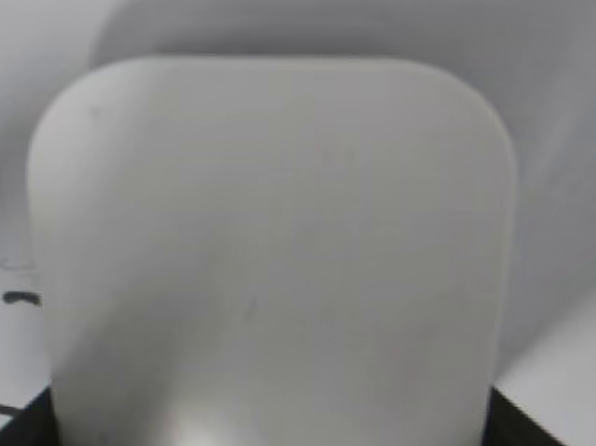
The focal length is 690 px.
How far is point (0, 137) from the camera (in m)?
0.115
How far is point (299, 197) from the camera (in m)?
0.090
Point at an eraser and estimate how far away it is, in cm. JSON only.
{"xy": [272, 342], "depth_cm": 9.5}
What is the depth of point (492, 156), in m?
0.089
